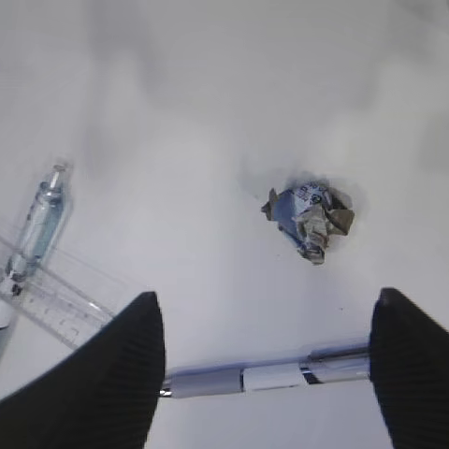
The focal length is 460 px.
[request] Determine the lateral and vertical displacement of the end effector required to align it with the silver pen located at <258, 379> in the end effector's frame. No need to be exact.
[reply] Left 0 cm; down 11 cm
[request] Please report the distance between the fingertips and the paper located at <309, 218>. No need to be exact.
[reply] 9 cm
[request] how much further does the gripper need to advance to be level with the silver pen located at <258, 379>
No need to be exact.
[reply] 8 cm
